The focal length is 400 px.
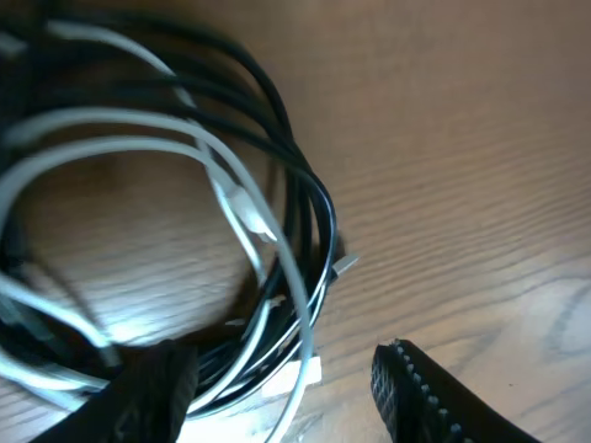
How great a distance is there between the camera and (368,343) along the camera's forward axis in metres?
0.196

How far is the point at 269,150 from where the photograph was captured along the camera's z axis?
0.154 metres

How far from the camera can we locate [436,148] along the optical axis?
0.199 m

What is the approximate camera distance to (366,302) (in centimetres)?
19.3

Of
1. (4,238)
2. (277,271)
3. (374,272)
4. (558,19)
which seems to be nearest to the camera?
(4,238)

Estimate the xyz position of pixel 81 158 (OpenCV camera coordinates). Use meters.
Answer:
(-0.074, -0.022, 0.136)

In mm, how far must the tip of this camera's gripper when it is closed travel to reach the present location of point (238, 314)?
75

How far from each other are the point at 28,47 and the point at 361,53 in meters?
0.126

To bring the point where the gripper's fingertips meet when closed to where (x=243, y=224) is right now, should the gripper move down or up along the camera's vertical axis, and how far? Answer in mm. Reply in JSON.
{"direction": "up", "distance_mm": 33}

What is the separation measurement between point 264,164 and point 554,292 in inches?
8.10

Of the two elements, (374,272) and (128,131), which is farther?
(374,272)

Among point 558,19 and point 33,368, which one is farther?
point 558,19

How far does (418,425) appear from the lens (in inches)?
3.21

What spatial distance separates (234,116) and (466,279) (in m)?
0.150

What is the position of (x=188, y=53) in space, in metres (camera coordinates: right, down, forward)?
(-0.040, -0.062, 0.147)

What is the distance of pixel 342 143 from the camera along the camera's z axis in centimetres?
17.7

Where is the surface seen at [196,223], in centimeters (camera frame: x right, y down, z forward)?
(-3.9, 0.1, 15.5)

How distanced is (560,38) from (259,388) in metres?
0.245

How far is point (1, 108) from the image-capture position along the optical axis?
12.2cm

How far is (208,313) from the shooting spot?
0.162 metres

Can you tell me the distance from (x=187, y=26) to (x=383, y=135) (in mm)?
95

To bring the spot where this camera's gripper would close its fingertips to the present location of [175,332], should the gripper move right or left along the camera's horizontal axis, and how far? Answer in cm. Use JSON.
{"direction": "left", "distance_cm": 4.5}

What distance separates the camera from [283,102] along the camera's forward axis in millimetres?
164

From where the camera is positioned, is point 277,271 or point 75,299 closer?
point 75,299

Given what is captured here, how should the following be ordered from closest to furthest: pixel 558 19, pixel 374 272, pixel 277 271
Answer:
pixel 277 271 → pixel 374 272 → pixel 558 19

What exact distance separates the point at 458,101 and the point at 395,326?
0.384 feet

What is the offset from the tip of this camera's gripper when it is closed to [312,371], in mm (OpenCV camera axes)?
(10, 35, 89)
